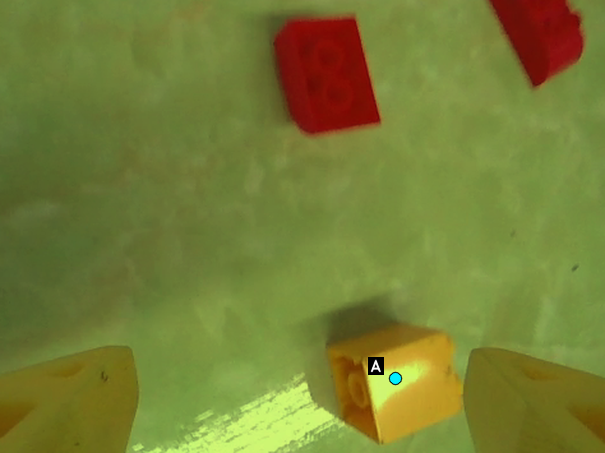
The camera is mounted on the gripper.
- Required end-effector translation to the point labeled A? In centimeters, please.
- Right: 3.5 cm, down: 8.0 cm, forward: 5.9 cm.
